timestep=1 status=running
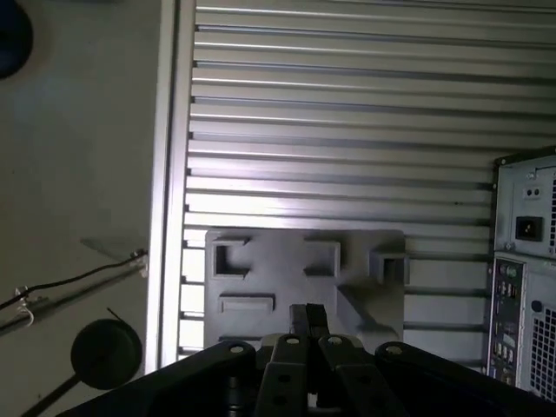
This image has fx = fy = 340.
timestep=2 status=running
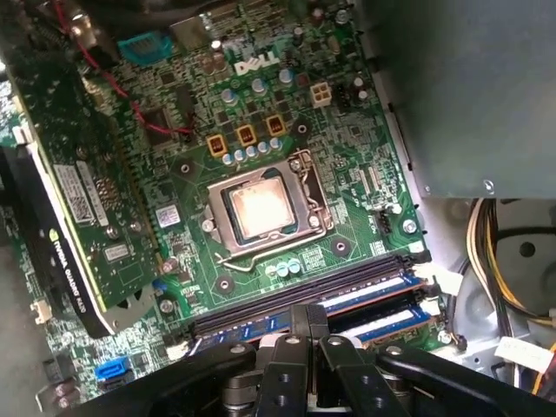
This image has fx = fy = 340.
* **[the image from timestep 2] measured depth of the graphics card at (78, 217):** 14.5 cm
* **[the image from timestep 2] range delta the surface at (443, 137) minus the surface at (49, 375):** -4.3 cm
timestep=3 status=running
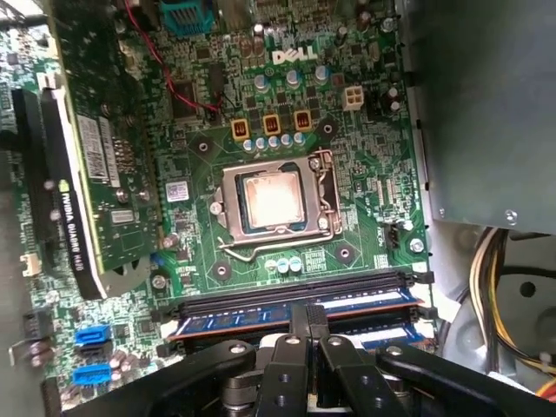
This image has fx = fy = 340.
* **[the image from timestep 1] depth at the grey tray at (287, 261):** 37.0 cm
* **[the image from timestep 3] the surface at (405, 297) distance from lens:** 19.1 cm
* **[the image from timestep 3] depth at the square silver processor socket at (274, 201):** 20.2 cm
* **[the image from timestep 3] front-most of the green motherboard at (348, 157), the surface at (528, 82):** the surface at (528, 82)
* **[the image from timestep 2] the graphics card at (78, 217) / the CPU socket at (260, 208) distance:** 9.5 cm
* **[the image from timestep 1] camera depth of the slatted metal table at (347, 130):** 37.5 cm
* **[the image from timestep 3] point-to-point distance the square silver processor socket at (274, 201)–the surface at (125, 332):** 12.2 cm
